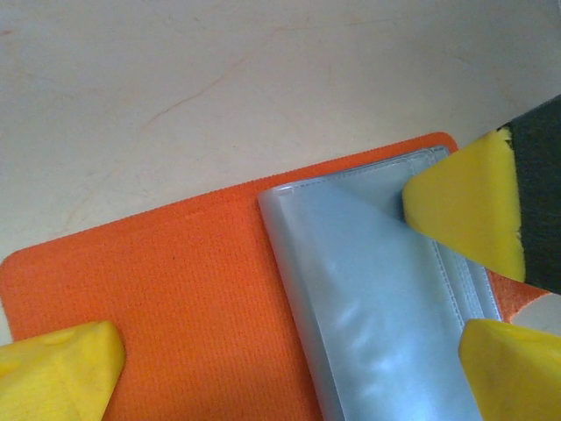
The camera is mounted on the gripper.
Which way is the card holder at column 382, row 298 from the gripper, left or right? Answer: Right, as far as I can tell.
